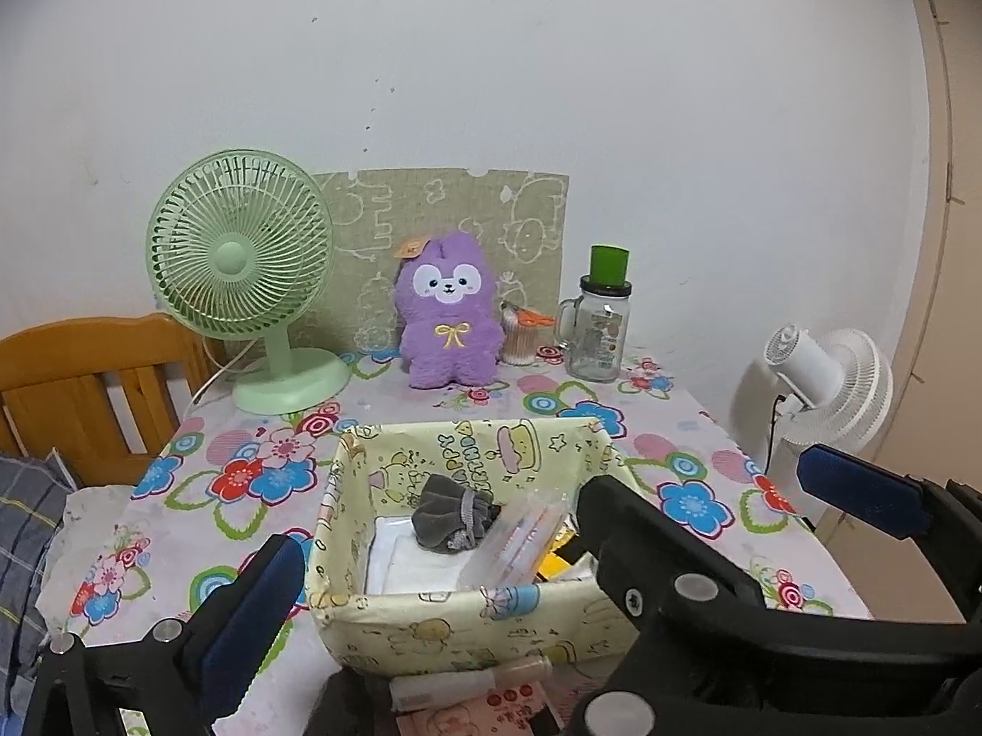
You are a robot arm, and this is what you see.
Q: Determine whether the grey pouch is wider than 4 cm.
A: yes
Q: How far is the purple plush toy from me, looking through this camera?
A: 55.6 cm
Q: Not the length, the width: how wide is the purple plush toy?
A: 12.0 cm
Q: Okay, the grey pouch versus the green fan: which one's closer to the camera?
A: the grey pouch
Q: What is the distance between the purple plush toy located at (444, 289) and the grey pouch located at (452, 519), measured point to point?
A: 35.6 cm
